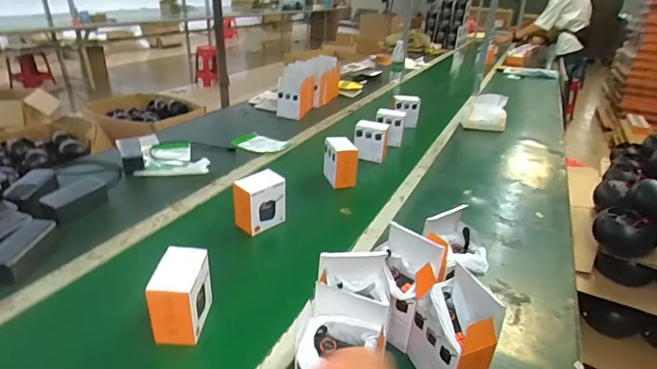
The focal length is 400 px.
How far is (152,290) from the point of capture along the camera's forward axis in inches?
22.17

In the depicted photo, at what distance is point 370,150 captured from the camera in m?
1.241

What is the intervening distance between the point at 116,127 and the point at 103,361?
152.7 centimetres

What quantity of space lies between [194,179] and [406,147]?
797mm

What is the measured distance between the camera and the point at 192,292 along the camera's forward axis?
588 millimetres

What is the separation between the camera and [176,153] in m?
1.176

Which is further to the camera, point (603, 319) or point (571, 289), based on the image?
point (603, 319)

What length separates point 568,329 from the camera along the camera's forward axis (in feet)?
2.193

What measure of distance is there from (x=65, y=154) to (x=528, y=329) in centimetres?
185.6

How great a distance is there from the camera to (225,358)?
0.750 metres

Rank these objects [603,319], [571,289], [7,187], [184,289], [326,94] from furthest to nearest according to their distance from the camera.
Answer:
1. [326,94]
2. [603,319]
3. [7,187]
4. [571,289]
5. [184,289]

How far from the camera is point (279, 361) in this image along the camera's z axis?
1.912ft

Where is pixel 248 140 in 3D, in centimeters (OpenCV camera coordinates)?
(-26.9, -14.8, 133.8)

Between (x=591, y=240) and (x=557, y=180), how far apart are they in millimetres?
240

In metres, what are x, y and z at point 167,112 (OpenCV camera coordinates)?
(-0.966, -0.429, 2.391)

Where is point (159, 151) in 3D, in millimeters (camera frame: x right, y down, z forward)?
(-496, -96, 1169)

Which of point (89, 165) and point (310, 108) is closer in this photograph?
point (89, 165)

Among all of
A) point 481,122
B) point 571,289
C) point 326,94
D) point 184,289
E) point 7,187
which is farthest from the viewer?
point 326,94

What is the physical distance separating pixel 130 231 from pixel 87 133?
4.369 feet

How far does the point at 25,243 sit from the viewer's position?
71.1cm

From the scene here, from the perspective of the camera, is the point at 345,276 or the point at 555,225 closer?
the point at 345,276

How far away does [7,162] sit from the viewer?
5.309 ft

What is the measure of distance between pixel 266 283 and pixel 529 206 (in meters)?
0.712
